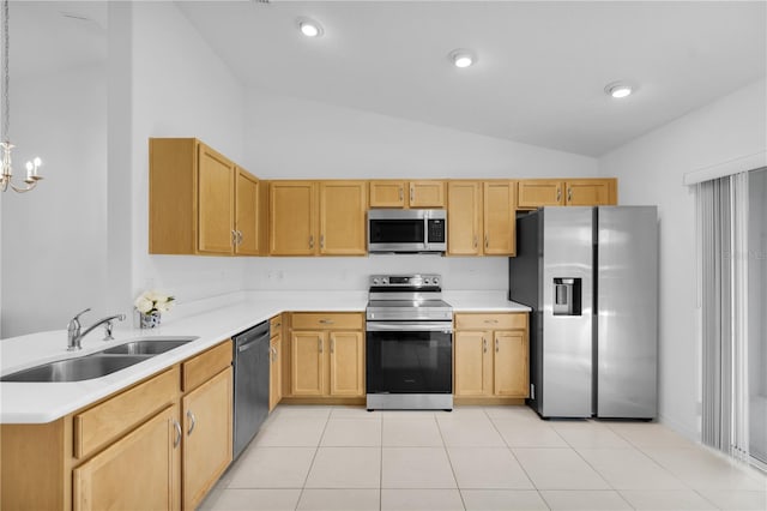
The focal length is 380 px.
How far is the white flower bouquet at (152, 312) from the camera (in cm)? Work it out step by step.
Edges: (134, 301), (174, 301)
Actual size ≈ 23.8 cm
Apparent size = 174 - 134 = 40 px
Distance from the camera = focal length · actual size / apparent size = 380 · 23.8 / 40 = 226.1 cm
